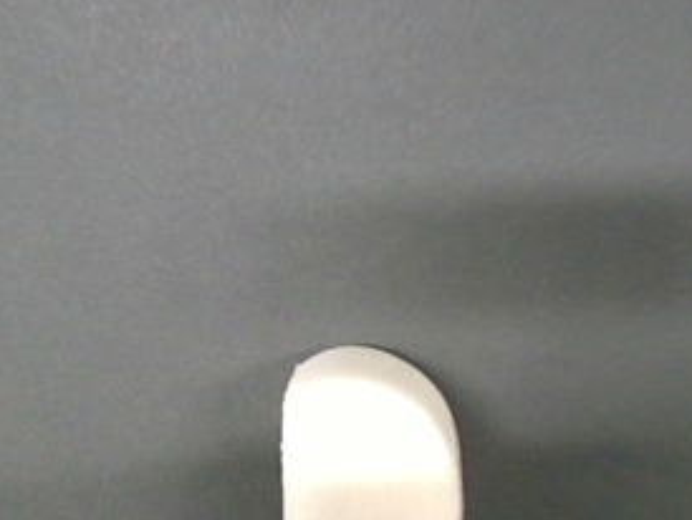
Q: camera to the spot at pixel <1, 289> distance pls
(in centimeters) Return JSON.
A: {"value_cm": 26.4}
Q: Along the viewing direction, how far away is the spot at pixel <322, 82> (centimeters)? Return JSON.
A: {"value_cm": 25.0}
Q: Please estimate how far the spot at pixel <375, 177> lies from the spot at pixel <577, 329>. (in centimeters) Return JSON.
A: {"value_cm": 6.6}
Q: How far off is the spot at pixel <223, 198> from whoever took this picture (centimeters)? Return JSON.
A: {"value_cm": 25.6}
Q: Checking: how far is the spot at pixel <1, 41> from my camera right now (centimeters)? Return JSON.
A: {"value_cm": 25.3}
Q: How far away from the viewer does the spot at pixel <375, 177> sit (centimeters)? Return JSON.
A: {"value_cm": 25.3}
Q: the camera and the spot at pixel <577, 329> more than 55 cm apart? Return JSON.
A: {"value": false}
